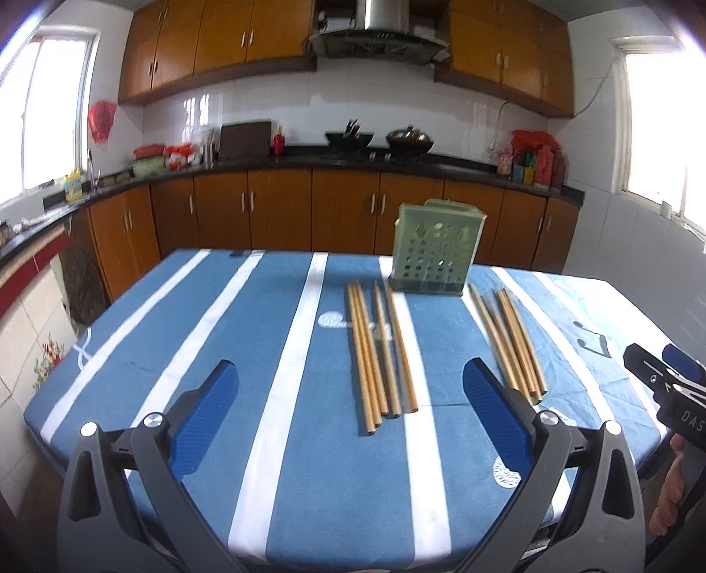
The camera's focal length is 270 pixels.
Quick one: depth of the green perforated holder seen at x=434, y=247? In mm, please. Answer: Around 402 mm.
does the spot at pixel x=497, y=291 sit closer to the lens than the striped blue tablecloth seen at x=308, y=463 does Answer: No.
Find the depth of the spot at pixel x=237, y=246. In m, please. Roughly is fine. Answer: Close to 1.62 m.
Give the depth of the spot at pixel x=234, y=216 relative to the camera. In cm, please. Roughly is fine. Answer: The camera is 152 cm from the spot at pixel x=234, y=216.
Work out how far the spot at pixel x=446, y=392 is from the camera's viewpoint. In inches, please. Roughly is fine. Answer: Somewhere near 10 in.
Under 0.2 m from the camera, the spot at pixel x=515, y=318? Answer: No.
